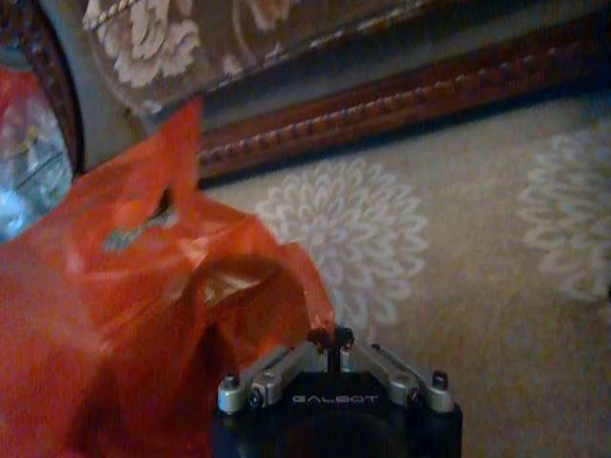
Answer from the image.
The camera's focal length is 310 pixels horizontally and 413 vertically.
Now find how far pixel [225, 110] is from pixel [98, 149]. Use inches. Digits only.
14.0
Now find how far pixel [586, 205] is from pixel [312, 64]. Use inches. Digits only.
21.3
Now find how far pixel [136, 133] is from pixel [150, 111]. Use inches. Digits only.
5.9
